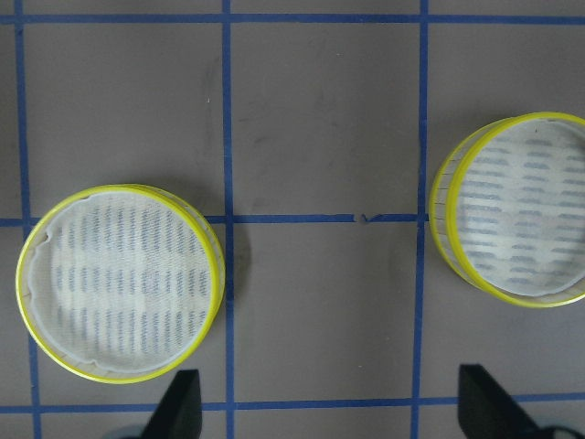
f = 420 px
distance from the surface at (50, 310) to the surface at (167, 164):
215 millimeters
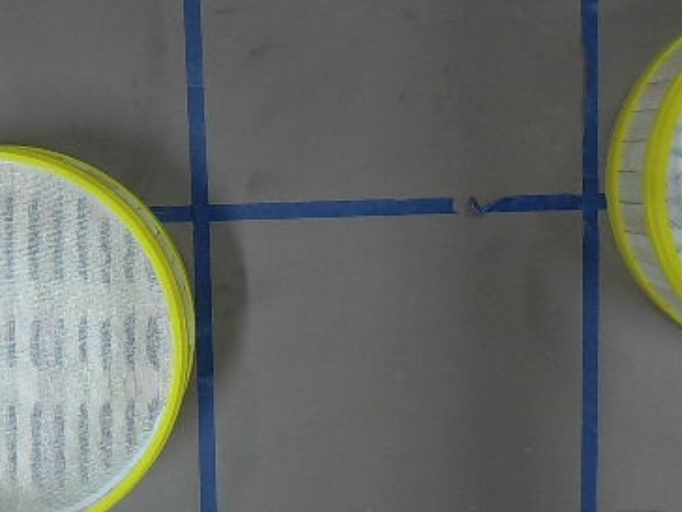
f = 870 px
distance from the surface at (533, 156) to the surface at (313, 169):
134 millimeters
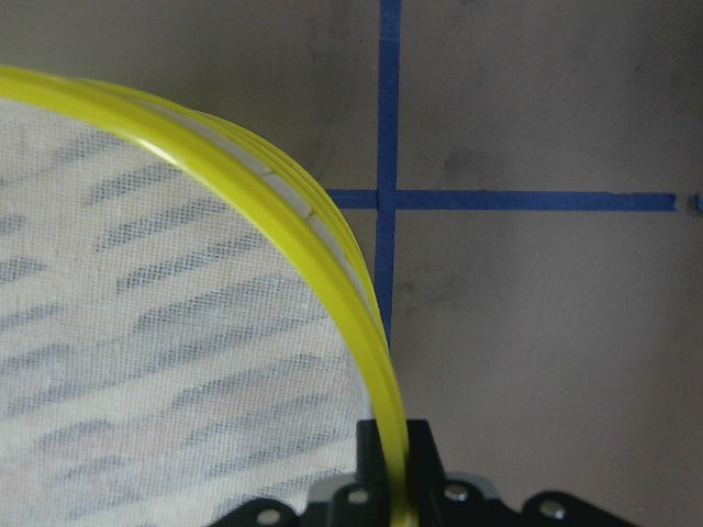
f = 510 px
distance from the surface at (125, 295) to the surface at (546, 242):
205 millimeters
